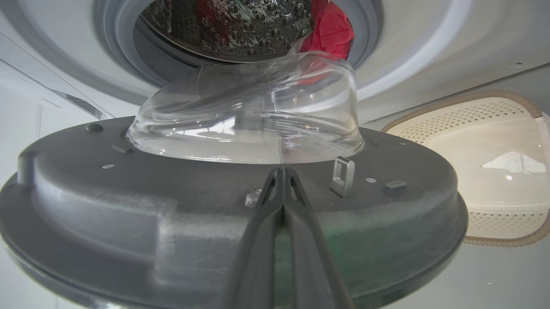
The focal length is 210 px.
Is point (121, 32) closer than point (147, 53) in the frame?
Yes

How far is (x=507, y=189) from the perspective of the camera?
345 mm

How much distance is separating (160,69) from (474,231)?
59.6 centimetres

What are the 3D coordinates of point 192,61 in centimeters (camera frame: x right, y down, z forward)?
(-13.0, -17.2, 33.6)

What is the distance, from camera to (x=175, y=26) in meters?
0.324

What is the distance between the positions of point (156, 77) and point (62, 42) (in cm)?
10.2

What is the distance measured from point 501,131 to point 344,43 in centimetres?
28.2

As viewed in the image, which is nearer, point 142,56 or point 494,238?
point 142,56

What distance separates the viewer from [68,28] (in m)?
0.195

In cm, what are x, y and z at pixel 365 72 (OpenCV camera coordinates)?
(11.4, -12.1, 26.4)

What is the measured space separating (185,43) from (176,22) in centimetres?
3.2

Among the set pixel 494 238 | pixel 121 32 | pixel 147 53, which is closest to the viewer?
pixel 121 32

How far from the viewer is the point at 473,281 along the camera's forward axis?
0.386 meters

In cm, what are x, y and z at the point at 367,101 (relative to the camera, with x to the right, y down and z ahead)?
(15.4, -11.4, 35.4)

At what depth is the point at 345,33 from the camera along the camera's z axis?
25.0 cm

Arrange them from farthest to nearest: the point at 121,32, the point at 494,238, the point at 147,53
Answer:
1. the point at 494,238
2. the point at 147,53
3. the point at 121,32

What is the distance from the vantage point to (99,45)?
0.753 ft

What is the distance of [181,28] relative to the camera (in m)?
0.339

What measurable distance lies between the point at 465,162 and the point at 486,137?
0.265ft

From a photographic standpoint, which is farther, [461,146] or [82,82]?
[461,146]

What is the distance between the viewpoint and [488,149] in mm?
363

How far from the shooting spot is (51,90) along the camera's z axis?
0.967 feet

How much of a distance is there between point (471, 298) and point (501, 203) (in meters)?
0.191
